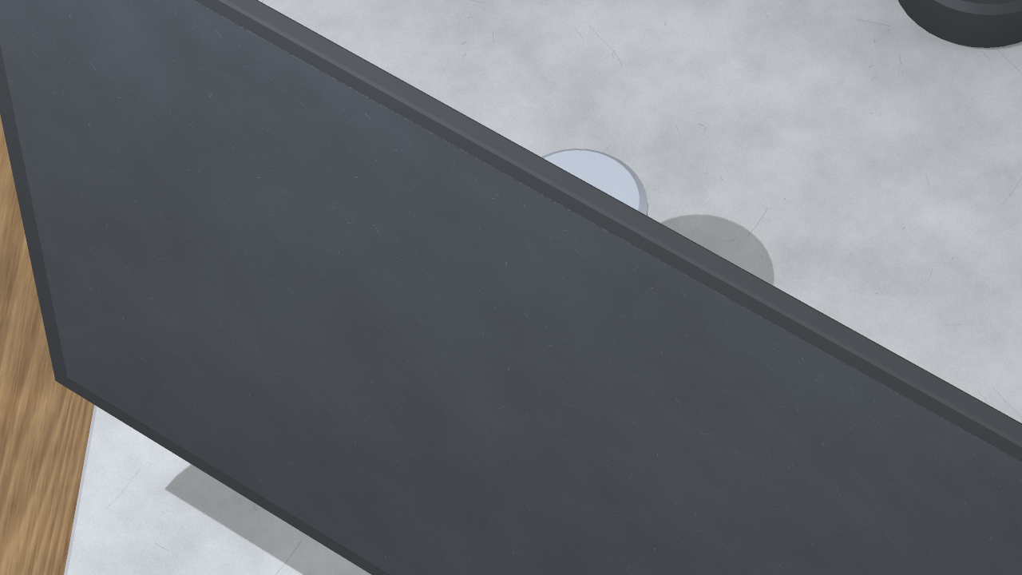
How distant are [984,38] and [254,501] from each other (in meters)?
0.528

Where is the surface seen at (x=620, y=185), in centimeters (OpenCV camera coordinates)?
(5.2, -4.8, 171.4)

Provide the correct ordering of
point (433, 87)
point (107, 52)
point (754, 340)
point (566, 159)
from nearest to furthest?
1. point (754, 340)
2. point (107, 52)
3. point (566, 159)
4. point (433, 87)

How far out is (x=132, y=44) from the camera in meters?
1.358

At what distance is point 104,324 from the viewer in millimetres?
1552

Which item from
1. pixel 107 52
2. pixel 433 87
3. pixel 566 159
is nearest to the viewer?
pixel 107 52

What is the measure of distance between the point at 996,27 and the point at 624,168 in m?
0.278

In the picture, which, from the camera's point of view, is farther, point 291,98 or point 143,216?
point 143,216

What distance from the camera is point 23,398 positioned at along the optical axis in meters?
2.563

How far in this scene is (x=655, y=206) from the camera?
1.858 metres

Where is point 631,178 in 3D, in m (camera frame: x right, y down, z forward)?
(0.057, -0.051, 1.716)

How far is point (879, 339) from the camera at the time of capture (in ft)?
5.935

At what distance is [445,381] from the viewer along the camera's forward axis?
1397 mm

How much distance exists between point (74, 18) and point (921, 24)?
26.21 inches

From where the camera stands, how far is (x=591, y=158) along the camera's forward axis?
5.653 ft

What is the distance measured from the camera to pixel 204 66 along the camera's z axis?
4.384 feet

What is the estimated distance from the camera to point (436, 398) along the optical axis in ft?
4.632

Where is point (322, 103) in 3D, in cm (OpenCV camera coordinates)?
(-6.7, -6.6, 130.2)

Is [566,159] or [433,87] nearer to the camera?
[566,159]

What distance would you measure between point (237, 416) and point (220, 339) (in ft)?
0.179

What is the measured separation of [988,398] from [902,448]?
570 millimetres

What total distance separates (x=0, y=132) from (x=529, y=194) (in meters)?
1.494

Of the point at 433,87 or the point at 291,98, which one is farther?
the point at 433,87
